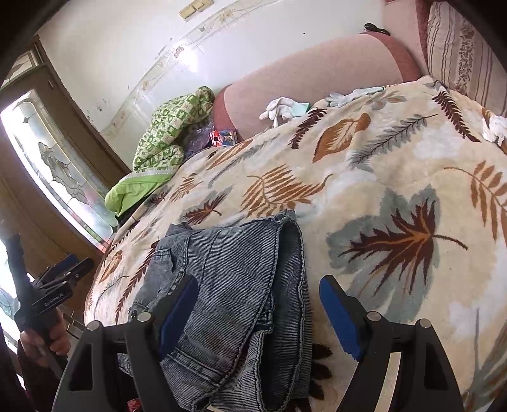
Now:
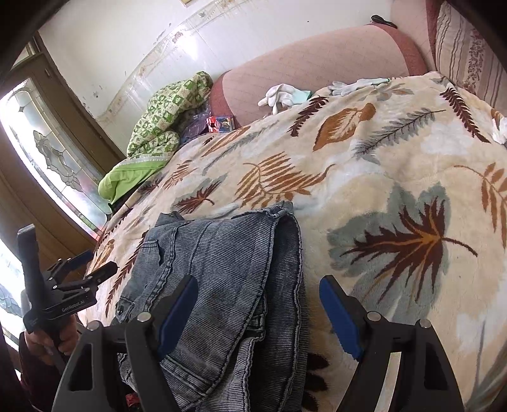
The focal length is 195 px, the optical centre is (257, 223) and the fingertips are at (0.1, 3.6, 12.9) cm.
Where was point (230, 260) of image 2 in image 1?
[240, 263]
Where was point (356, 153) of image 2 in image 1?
[351, 163]
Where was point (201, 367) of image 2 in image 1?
[214, 360]
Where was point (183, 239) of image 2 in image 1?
[196, 246]
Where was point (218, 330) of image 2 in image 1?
[230, 325]
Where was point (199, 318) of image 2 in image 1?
[213, 315]
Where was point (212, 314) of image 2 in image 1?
[224, 312]
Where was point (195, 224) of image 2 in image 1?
[207, 232]
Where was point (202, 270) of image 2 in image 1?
[214, 273]
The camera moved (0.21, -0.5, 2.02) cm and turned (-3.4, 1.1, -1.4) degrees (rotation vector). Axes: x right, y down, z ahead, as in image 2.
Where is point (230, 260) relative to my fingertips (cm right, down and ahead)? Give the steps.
Same point in image 1: (240, 263)
Lens distortion: small
With the camera's turn undone = (240, 263) rotated by (3.4, -1.1, 1.4) degrees = (236, 251)
Disparity in y = 251 − 260 = -9 px, too small to triangulate
Depth by eye ≈ 15.0 cm
Right of the camera = (x − centre x) × depth ÷ focal length = (230 − 257) × 15.0 ÷ 195 = -2.1 cm
Down from the camera = (y − centre y) × depth ÷ focal length = (260 − 223) × 15.0 ÷ 195 = 2.8 cm
Offset = (right, down, depth) − fingertips = (-2.1, 2.8, 15.0) − (0.1, 3.6, 12.9) = (-2.2, -0.8, 2.1) cm
If I closed now, would that point be between the fingertips? no
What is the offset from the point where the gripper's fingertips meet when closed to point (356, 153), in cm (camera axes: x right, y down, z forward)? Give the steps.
Same point in image 1: (351, 163)
Lens distortion: too large to triangulate
Depth by eye ≈ 19.0 cm
Right of the camera ≈ 11.2 cm
Down from the camera ≈ -7.9 cm
Offset = (right, down, depth) − fingertips = (11.2, -7.9, 19.0) − (0.1, 3.6, 12.9) = (11.1, -11.5, 6.1) cm
If I closed now, would that point be between the fingertips? no
